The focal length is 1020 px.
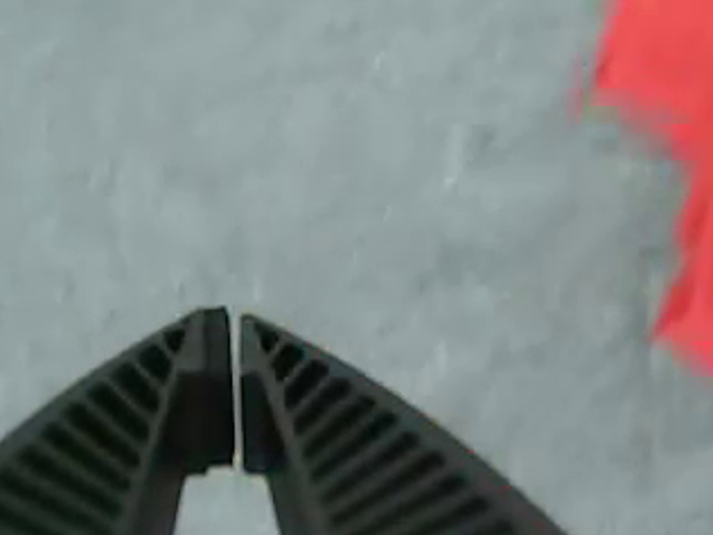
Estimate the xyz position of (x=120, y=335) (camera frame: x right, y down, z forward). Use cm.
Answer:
(-9.6, 2.8, 41.5)

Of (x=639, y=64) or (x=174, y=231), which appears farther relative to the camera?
(x=174, y=231)

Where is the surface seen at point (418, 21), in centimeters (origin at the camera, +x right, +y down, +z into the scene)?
(2.4, -9.6, 39.2)

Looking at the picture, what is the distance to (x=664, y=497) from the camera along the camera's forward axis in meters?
0.322

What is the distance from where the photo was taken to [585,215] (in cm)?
34.9

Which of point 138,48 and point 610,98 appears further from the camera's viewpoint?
point 138,48

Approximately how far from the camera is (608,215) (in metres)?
0.346

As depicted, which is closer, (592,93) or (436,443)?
(436,443)

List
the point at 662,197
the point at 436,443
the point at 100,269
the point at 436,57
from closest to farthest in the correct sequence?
the point at 436,443 → the point at 662,197 → the point at 436,57 → the point at 100,269

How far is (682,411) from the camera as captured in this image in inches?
12.79

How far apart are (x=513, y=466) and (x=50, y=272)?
0.215 meters

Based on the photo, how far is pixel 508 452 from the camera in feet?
1.125

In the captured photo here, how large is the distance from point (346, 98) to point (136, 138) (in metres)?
0.100

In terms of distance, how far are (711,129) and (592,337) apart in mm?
78

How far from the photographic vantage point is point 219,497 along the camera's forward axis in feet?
1.251

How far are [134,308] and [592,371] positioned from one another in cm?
18.4

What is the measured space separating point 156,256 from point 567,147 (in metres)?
0.171

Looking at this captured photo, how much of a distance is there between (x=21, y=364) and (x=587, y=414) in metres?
0.236

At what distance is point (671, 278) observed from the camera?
1.098 ft

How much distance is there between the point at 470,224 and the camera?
1.195 ft

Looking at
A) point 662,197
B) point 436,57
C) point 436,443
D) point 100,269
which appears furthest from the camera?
point 100,269

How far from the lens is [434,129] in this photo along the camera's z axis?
378mm

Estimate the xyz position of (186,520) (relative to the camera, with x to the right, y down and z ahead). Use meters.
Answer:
(-0.063, 0.093, 0.385)
